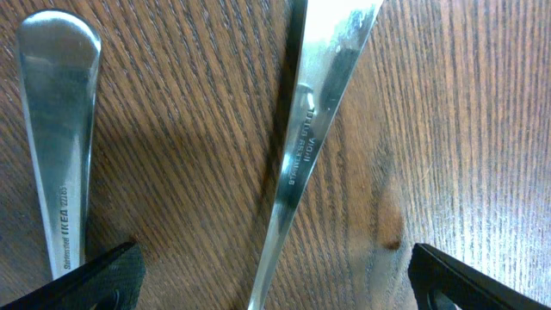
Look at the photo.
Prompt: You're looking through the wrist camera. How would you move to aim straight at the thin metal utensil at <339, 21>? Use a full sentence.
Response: Lining up the fingers on the thin metal utensil at <339, 21> means moving them 1.7 cm to the right and 7.2 cm up.

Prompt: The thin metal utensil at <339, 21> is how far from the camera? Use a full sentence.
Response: The thin metal utensil at <339, 21> sits 7.0 cm from the camera.

